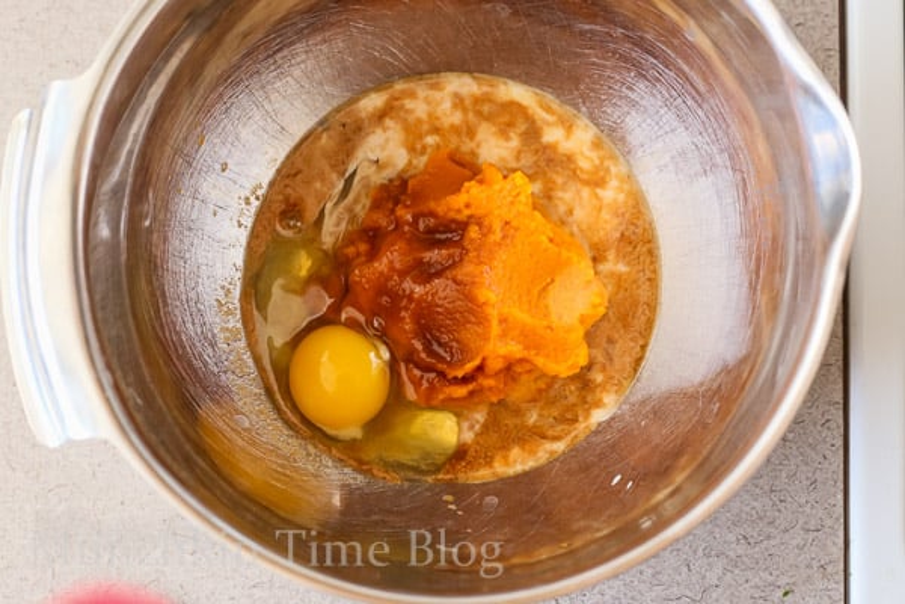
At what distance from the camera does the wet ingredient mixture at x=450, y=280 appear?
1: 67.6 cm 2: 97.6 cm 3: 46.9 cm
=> 3
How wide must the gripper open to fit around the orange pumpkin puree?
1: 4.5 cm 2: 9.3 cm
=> 2
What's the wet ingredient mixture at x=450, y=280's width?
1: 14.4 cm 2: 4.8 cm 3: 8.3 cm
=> 1
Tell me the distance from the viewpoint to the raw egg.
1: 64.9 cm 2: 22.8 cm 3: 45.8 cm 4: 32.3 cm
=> 3
